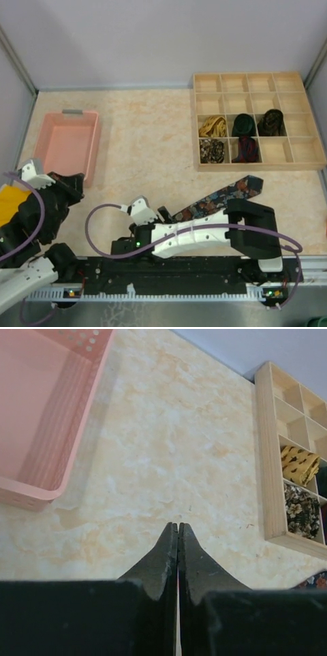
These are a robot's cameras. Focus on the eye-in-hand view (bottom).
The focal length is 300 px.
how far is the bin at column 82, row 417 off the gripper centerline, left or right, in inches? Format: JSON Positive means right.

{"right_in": -4.2}

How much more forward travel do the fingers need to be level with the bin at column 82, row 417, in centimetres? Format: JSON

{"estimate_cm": 19.5}

